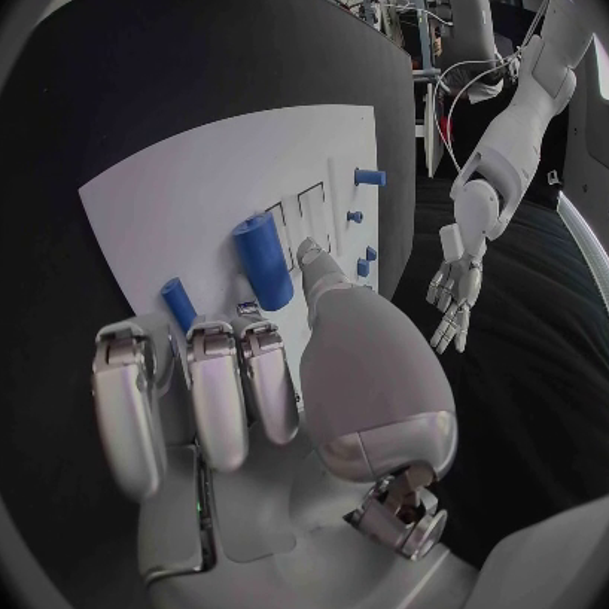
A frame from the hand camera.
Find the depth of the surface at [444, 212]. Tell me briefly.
Looks like 1398 millimeters.
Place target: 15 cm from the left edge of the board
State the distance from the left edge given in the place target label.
15 cm
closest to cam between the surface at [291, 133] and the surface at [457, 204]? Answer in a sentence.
That would be the surface at [291, 133].
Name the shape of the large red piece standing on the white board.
The large piece on the board is blue, not red, and it is a cylinder.
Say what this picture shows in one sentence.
A robot hand is seen up close over a white board holding several blue pieces, with another robotic arm off to the right.
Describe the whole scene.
A grey and silver robot hand fills the foreground, with its fingers over a white board that has blue pieces of different sizes on it. A white robotic arm with a jointed hand hangs on the right, in front of dark fabric. Cables and other equipment can be seen at the top.
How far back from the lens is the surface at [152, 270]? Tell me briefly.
Depth: 109 millimeters.
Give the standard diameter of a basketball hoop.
A standard basketball hoop is 18 inches, or about 46 cm, in diameter.
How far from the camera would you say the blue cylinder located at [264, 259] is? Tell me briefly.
Somewhere near 133 millimeters.
